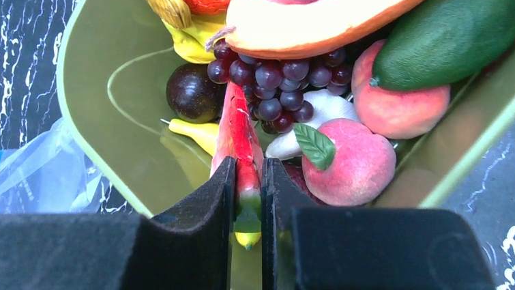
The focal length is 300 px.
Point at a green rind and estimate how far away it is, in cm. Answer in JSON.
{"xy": [453, 34], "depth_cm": 16.7}
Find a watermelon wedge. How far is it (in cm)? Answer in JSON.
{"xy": [239, 143], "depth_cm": 15.4}
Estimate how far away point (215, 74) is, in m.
0.25
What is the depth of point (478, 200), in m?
0.28
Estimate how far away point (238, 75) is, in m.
0.23
